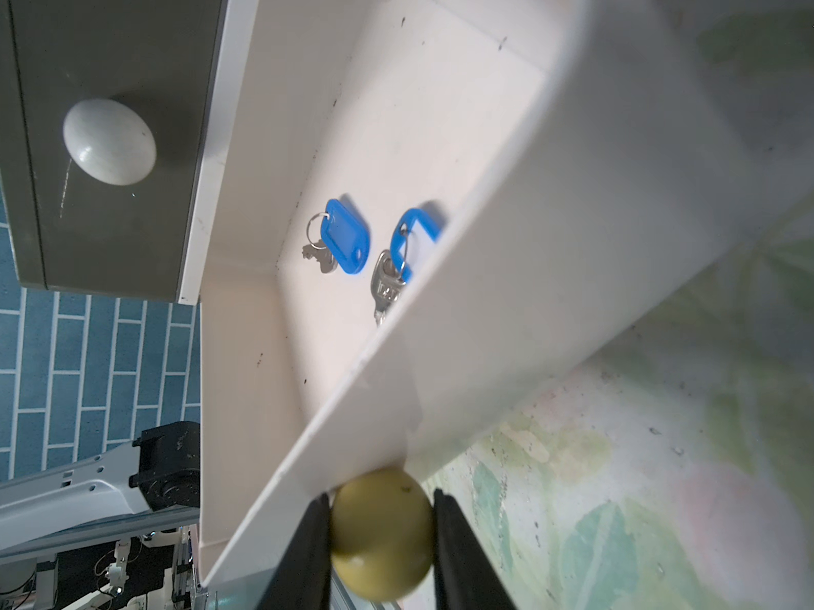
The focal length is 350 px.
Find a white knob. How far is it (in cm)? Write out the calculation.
Position in the image: (108, 135)
Edge pixels: (82, 168), (137, 114)
Apparent span = √((137 − 82)² + (168 − 114)²) = 77 px
Actual span ≈ 2.9 cm
Depth = focal length × actual span / apparent span = 350 × 2.9 / 77 = 13.2 cm
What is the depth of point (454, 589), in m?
0.065
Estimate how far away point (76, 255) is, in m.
0.174
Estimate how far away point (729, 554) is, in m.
0.111
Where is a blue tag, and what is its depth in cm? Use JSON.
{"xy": [343, 227], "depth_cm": 17.3}
